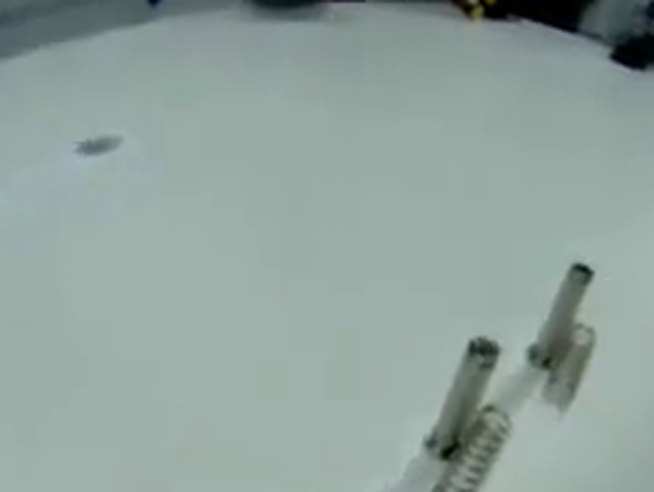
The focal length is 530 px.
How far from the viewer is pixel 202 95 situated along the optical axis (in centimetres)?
54.2

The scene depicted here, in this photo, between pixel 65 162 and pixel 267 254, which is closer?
pixel 267 254

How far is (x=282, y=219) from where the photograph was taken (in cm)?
33.6

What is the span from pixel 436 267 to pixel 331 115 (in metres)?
0.248

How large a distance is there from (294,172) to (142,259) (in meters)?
0.144

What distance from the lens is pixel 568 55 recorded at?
1.079 m

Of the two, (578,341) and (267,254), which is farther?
(267,254)

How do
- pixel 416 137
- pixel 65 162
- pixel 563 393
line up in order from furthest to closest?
pixel 416 137 → pixel 65 162 → pixel 563 393

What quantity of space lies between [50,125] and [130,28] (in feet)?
1.843

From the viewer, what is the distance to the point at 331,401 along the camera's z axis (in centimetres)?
21.8

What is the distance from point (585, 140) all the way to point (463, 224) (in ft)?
1.034

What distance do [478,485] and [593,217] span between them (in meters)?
0.287

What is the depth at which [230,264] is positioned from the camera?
293mm

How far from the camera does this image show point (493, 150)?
47.7 cm

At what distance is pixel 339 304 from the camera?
0.272 metres

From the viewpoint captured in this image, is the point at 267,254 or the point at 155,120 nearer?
the point at 267,254

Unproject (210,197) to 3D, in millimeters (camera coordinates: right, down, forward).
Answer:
(-79, -35, 356)

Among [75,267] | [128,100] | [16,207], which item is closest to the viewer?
[75,267]

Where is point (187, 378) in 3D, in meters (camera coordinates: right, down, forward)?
(-0.062, 0.058, 0.222)

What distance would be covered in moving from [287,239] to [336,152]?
139 millimetres

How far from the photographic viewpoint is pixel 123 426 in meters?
0.197

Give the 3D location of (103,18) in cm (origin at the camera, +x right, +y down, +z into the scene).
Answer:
(-42.3, -47.8, 92.3)

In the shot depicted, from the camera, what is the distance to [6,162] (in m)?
0.410
